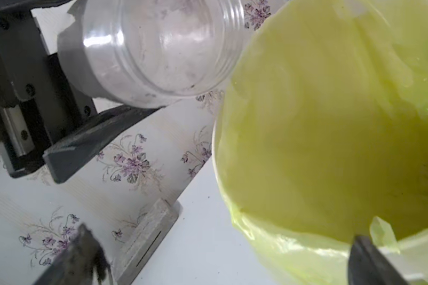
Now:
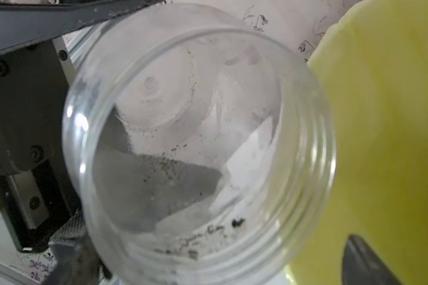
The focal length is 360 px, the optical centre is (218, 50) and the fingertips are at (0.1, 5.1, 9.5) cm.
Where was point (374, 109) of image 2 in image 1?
[291, 93]
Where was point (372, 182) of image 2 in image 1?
[296, 152]
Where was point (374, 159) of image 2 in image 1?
[295, 133]
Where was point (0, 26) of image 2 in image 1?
out of view
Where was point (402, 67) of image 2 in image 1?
[310, 60]
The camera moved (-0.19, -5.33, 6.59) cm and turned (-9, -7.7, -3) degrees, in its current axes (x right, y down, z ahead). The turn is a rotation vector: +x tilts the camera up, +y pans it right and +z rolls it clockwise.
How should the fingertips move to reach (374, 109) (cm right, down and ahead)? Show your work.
In image 1: (291, 93)
Lens distortion: small
Without the rotation = (291, 93) rotated by (9, 7.7, 3) degrees = (341, 42)
Parallax in y = 42 - 109 = -67 px
Pixels from centre = 42 - 50 = -8 px
Depth = (focal length * move down - pixels from centre * move ahead) / parallax = (360 * (-5.33) - (-8) * 6.59) / (-67) = (-1918.8 - (-52.72)) / (-67) = -1866.08 / (-67) = 27.9 cm
Right of the camera: about 12.1 cm
Down from the camera: about 4.2 cm
From the fingertips = (right, down, depth) - fingertips = (12.1, 4.2, 27.9) - (0.1, 5.1, 9.5) = (12.0, -0.9, 18.4) cm
Would closing now pinch that exact spot? no
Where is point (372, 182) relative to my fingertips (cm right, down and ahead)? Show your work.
In image 1: (296, 152)
Lens distortion: small
Without the rotation = (296, 152) rotated by (9, 7.7, 3) degrees = (341, 101)
Parallax in y = 101 - 182 = -81 px
Pixels from centre = 101 - 50 = 51 px
Depth = (focal length * move down - pixels from centre * move ahead) / parallax = (360 * (-5.33) - 51 * 6.59) / (-81) = (-1918.8 - 336.09) / (-81) = -2254.89 / (-81) = 27.8 cm
Right of the camera: about 11.9 cm
Down from the camera: about 9.6 cm
From the fingertips = (right, down, depth) - fingertips = (11.9, 9.6, 27.8) - (0.1, 5.1, 9.5) = (11.8, 4.5, 18.3) cm
Would closing now pinch that exact spot? no
